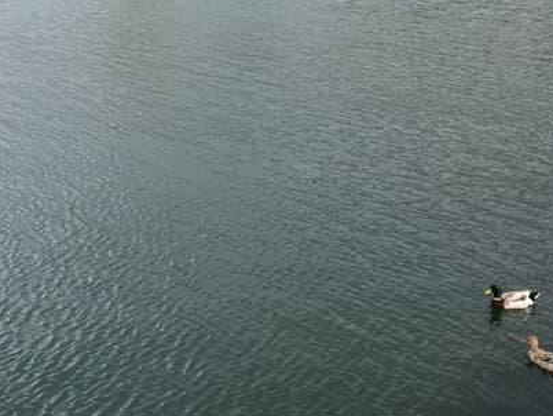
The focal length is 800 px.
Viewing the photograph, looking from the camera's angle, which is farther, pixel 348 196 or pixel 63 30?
pixel 63 30

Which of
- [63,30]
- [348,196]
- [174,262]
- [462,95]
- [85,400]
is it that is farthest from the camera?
[63,30]

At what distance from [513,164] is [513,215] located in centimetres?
418

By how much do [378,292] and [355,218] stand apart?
4.09 m

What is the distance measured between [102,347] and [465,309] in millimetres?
8491

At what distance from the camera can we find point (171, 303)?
1928 cm

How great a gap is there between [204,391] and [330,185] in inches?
439

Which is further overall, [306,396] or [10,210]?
[10,210]

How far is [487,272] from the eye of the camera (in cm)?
2115

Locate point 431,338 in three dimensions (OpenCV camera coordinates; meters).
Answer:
(3.37, 2.83, 18.33)

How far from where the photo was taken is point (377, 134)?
1192 inches

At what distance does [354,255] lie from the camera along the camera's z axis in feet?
71.3

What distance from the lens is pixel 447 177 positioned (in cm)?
2680

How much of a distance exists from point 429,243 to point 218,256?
230 inches

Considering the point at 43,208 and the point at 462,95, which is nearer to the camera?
the point at 43,208

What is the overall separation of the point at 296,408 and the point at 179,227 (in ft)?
27.2

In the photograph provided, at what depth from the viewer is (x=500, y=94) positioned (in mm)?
35538

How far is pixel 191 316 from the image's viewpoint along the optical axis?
61.8 feet

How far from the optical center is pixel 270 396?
16270 millimetres

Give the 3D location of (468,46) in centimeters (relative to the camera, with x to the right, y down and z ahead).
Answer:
(1038, -883, 4401)

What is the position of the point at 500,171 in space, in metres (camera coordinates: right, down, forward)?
(7.38, -1.26, 27.35)

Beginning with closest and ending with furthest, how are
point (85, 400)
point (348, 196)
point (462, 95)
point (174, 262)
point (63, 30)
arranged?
1. point (85, 400)
2. point (174, 262)
3. point (348, 196)
4. point (462, 95)
5. point (63, 30)

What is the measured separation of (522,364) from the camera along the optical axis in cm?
1770
